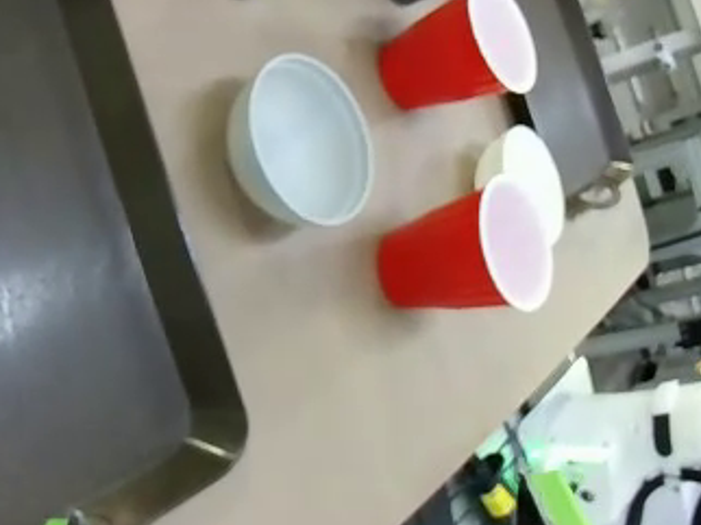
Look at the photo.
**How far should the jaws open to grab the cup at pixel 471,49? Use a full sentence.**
To grasp the cup at pixel 471,49, the gripper must open about 8 centimeters.

